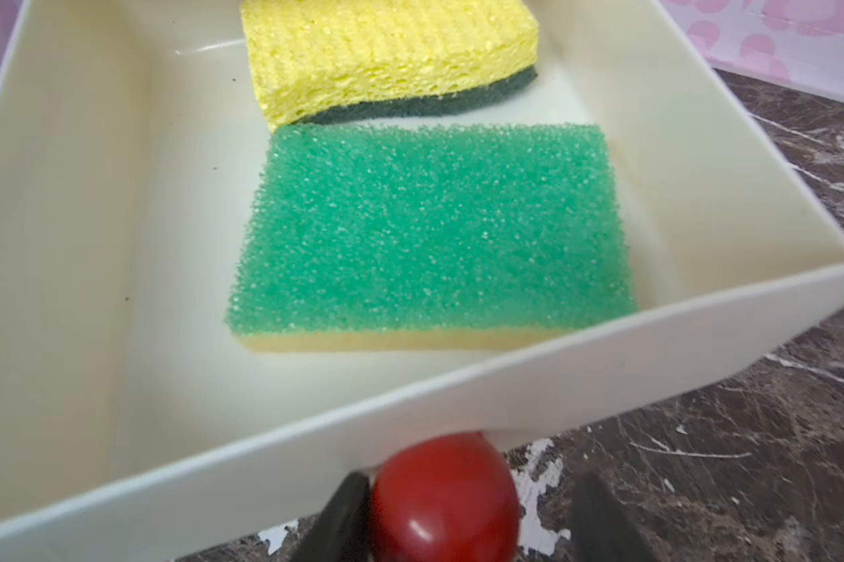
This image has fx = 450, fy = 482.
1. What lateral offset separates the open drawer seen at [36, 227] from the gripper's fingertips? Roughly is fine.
5 in to the left
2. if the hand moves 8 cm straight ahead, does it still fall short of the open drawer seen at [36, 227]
no
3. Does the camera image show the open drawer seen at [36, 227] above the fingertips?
yes
